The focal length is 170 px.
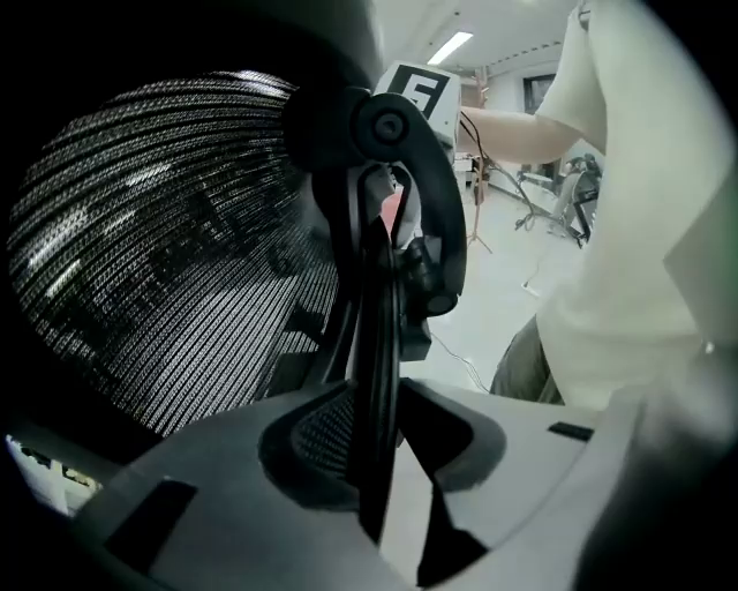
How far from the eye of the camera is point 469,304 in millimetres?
1327

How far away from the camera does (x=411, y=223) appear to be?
182 millimetres
